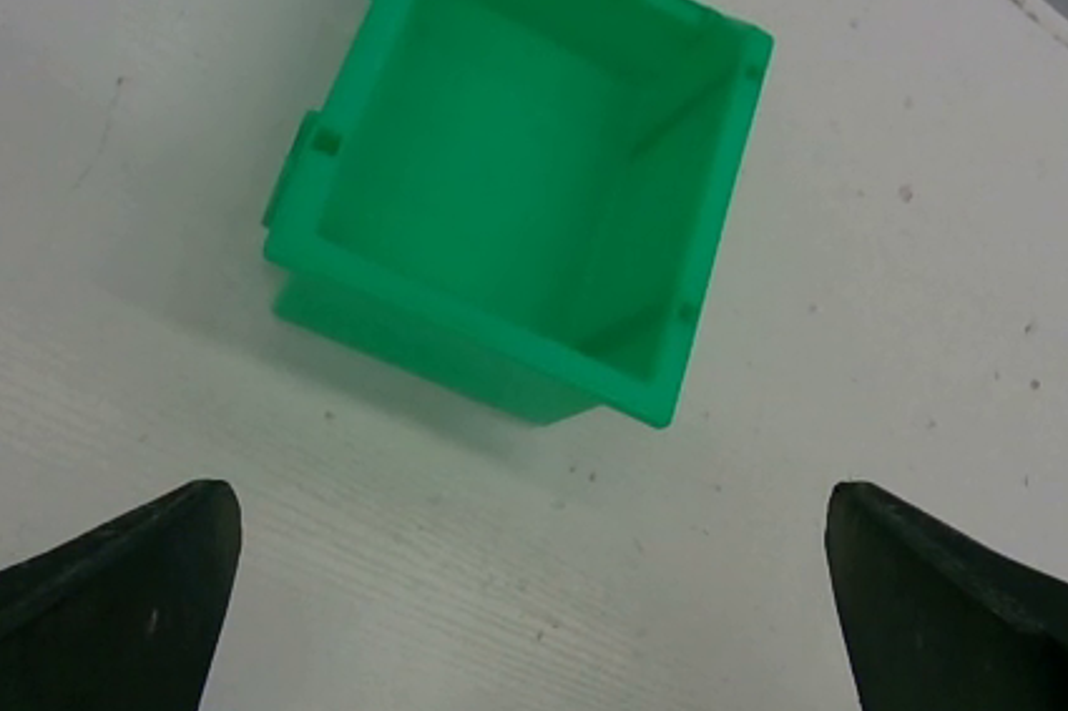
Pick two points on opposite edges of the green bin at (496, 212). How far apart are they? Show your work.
True size ≈ 12.3 cm
Edge pixels: (343, 70), (720, 231)
Size in the image = √((720 - 343)² + (231 - 70)²) = 410 px
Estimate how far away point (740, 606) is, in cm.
36.5
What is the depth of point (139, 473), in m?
0.288
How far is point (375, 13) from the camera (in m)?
0.279
